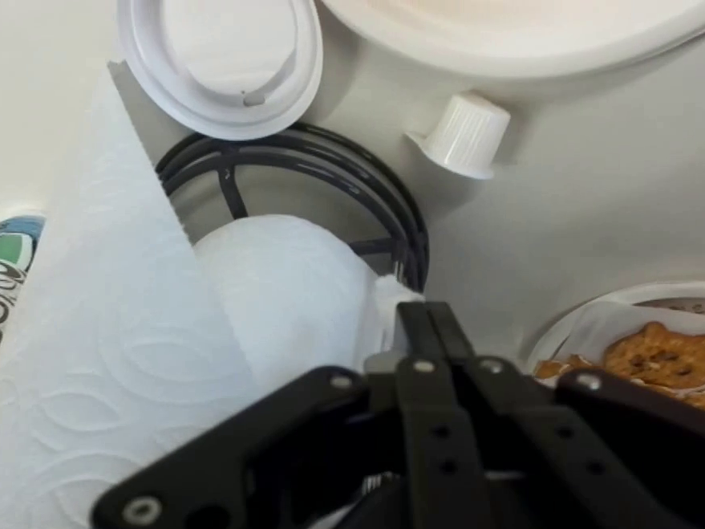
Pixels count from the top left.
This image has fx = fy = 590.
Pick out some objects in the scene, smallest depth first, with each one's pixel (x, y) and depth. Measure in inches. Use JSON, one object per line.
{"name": "white plastic cup lid", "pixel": [236, 70], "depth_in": 10.9}
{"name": "black wire rack", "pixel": [330, 157], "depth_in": 11.2}

